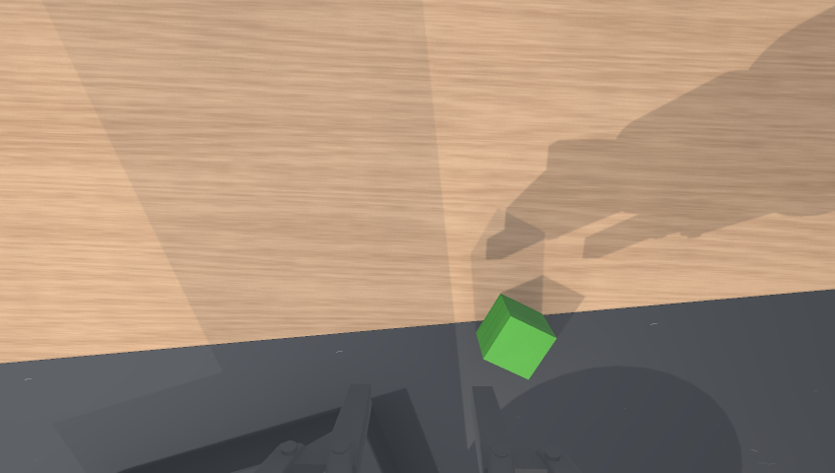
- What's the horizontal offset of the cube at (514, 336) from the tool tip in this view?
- Right by 4 centimetres
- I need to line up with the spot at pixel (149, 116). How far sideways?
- Left by 13 centimetres
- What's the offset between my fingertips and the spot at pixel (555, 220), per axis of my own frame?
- Right by 7 centimetres; up by 4 centimetres; forward by 8 centimetres
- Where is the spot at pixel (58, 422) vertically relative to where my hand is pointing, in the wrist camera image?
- Down by 7 centimetres
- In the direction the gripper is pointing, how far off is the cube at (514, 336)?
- 5 centimetres
